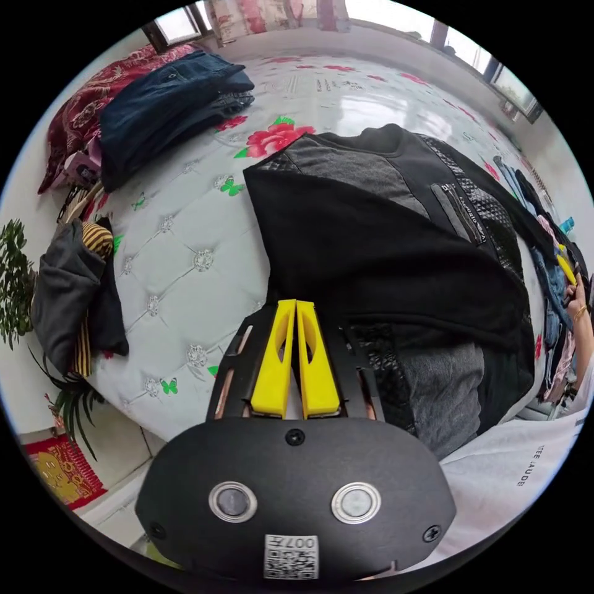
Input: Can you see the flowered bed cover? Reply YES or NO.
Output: YES
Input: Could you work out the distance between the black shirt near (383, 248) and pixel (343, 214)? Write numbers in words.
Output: six centimetres
